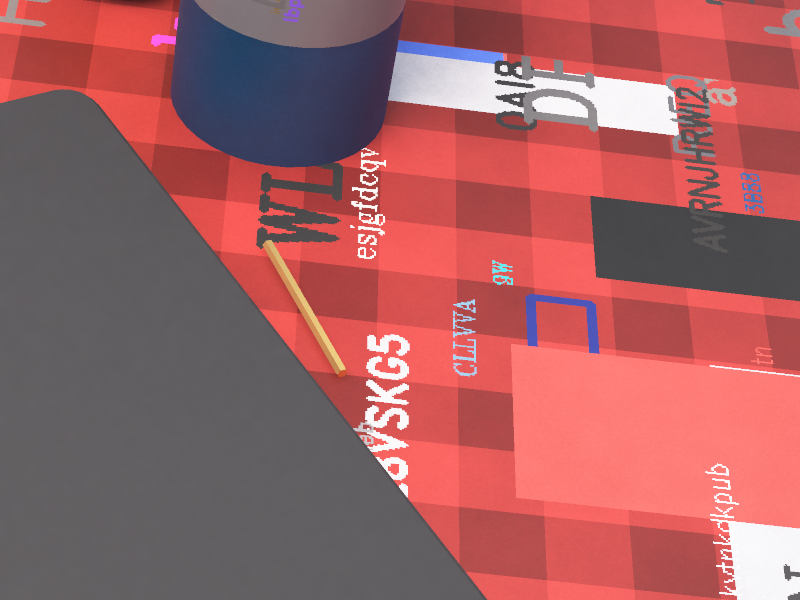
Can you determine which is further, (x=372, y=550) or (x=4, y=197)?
(x=4, y=197)

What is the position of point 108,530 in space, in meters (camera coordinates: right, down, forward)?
(-0.064, 0.051, 0.569)

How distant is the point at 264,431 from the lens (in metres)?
0.599

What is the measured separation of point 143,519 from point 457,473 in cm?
8.3

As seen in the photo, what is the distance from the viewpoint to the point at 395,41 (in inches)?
27.16

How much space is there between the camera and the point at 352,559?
573 mm

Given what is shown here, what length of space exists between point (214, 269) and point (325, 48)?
0.229 feet

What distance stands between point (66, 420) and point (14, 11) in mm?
176

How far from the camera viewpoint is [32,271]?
2.063ft

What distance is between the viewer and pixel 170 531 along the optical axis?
57.1 centimetres

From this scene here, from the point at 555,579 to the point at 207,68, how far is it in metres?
0.176

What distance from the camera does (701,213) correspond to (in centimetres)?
70.3

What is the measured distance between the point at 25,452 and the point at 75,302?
0.172ft

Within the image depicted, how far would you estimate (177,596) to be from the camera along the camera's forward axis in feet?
1.829

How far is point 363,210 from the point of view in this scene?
2.242ft

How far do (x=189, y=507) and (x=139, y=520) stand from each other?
0.040 feet

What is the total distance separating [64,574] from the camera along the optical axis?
21.95 inches

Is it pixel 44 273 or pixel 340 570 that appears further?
pixel 44 273

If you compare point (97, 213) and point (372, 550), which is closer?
point (372, 550)

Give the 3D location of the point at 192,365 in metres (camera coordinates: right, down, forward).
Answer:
(-0.049, 0.016, 0.612)

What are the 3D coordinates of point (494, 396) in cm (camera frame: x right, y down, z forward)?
(2.3, 2.4, 63.7)
